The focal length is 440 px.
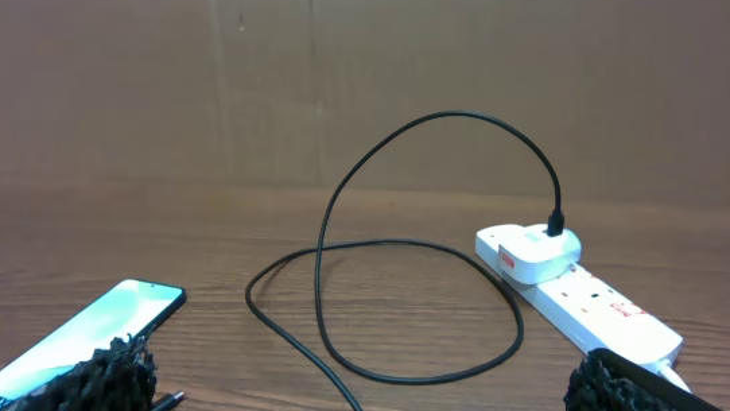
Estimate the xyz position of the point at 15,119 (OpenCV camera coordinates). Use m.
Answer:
(-0.553, -0.136, 0.695)

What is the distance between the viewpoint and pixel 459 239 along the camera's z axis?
503 millimetres

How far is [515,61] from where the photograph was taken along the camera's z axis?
54.1 centimetres

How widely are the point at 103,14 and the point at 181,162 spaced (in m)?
0.224

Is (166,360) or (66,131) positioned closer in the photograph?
(166,360)

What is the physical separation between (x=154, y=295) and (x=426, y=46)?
42.0cm

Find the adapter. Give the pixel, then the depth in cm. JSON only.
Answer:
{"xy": [536, 249], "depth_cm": 37.7}

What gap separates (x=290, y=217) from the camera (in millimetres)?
566

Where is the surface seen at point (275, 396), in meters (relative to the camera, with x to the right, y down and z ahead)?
(-0.064, 0.137, 0.311)

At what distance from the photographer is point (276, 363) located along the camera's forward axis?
0.339m

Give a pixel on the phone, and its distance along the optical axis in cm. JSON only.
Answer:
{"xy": [73, 344], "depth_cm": 35.3}

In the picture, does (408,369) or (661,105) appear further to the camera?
(661,105)

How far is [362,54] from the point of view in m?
0.569

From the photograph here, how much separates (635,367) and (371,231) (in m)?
0.448

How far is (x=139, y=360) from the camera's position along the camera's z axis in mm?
90

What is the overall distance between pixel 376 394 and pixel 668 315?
267 mm

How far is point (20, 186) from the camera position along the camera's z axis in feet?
2.257

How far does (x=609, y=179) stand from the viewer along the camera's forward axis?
580mm
